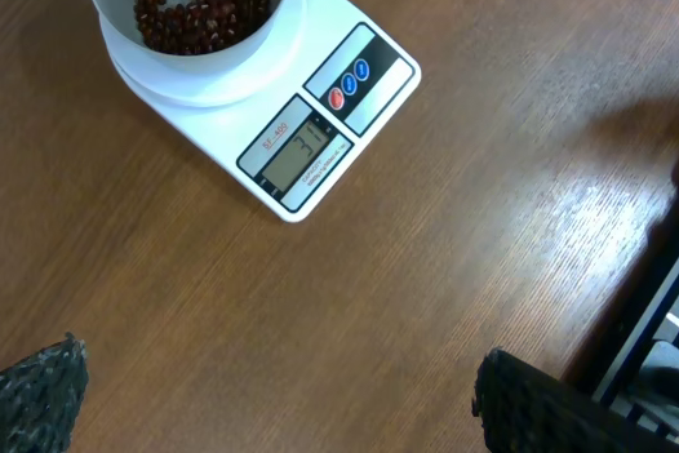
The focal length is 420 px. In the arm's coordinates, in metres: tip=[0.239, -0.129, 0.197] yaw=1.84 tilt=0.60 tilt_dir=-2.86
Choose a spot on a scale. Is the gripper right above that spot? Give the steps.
Scale: at (283, 112)
Spot straight below the gripper: (290, 309)
Gap right in the image ≈ -0.006 m
Gap up in the image ≈ 0.137 m
Image right, in the arm's axes = (cos(yaw), sin(yaw)) = (cos(1.84), sin(1.84)) = (-0.266, 0.964)
Image up, in the arm's axes = (-sin(yaw), cos(yaw)) = (-0.964, -0.266)
Move = gap right × image right + gap up × image up = -0.006 × (-0.266, 0.964) + 0.137 × (-0.964, -0.266) = (-0.130, -0.042) m
Goal = tip + move = (0.239, -0.129) + (-0.130, -0.042) = (0.109, -0.171) m
Distance to move = √((-0.130)² + (-0.042)²) = 0.137 m
Lined up (within 0.02 m)? 0.137 ≥ 0.02, so no
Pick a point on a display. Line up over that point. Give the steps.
Display: at (309, 141)
Spot straight below the gripper: (290, 309)
Gap right in the image ≈ 0.013 m
Gap up in the image ≈ 0.118 m
Image right, in the arm's axes = (cos(yaw), sin(yaw)) = (cos(1.84), sin(1.84)) = (-0.266, 0.964)
Image up, in the arm's axes = (-sin(yaw), cos(yaw)) = (-0.964, -0.266)
Move = gap right × image right + gap up × image up = 0.013 × (-0.266, 0.964) + 0.118 × (-0.964, -0.266) = (-0.117, -0.019) m
Goal = tip + move = (0.239, -0.129) + (-0.117, -0.019) = (0.122, -0.148) m
Distance to move = √((-0.117)² + (-0.019)²) = 0.119 m
Lined up to begin with (within 0.02 m)? 0.119 ≥ 0.02, so no
